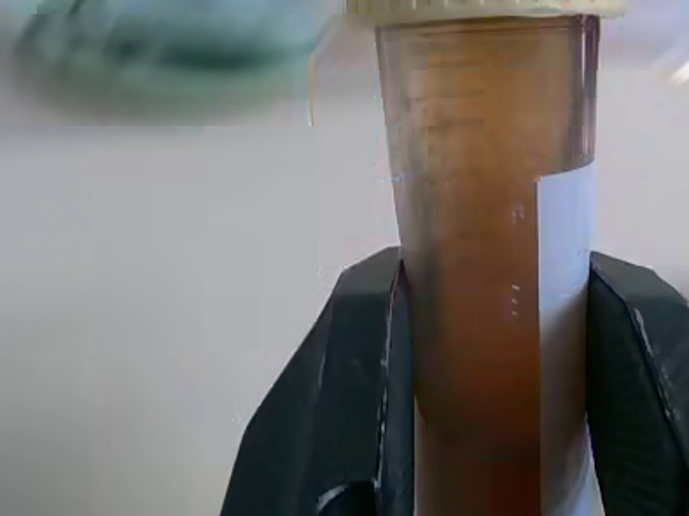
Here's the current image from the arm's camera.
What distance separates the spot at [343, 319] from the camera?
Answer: Approximately 7.6 cm
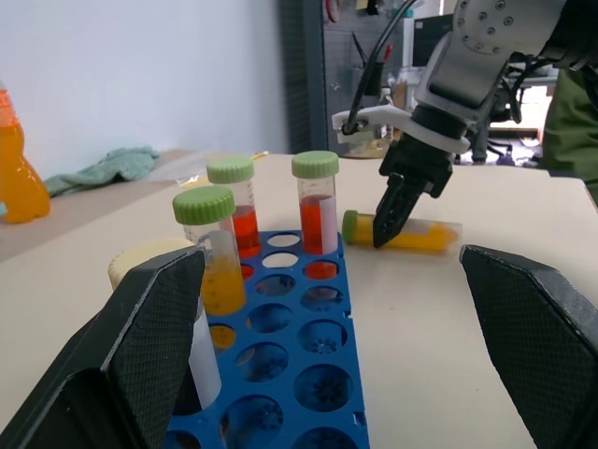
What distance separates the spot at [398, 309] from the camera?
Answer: Approximately 28.5 cm
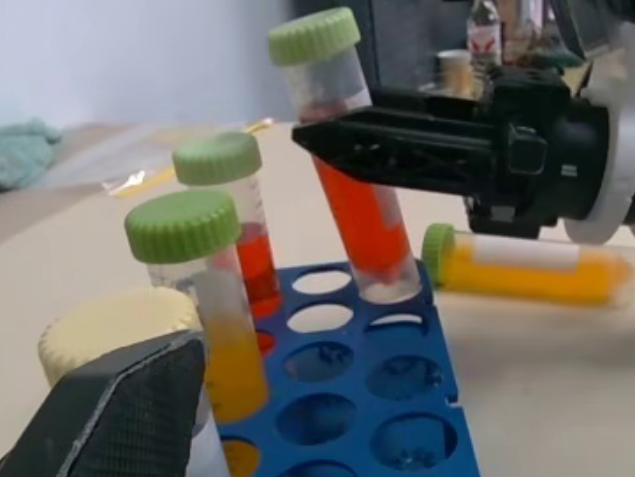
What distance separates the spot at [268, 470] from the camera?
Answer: Approximately 20.6 cm
